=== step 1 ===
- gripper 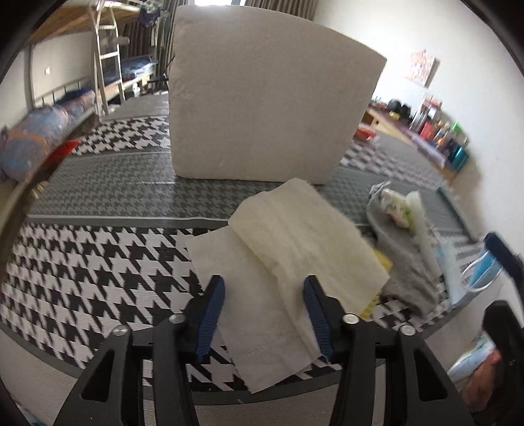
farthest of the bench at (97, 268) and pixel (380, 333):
The bench at (97, 268)
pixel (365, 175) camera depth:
10.9 inches
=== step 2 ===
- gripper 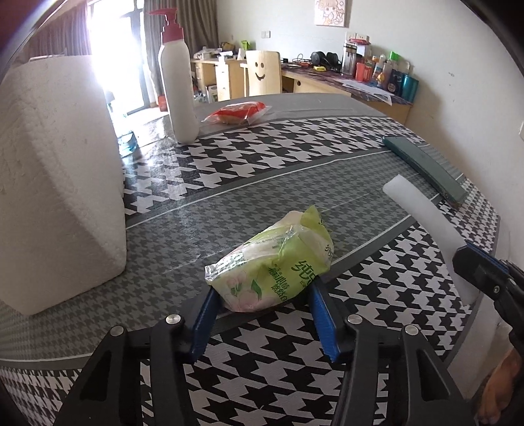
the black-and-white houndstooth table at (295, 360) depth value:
3.9 inches
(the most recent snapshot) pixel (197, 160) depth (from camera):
8.5 inches
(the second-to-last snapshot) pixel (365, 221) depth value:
8.1 inches
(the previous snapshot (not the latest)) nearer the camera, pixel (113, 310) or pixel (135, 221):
Pixel (113, 310)
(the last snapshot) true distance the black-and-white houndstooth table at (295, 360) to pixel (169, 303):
3.4 inches
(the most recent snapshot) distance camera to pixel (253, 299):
4.1 inches
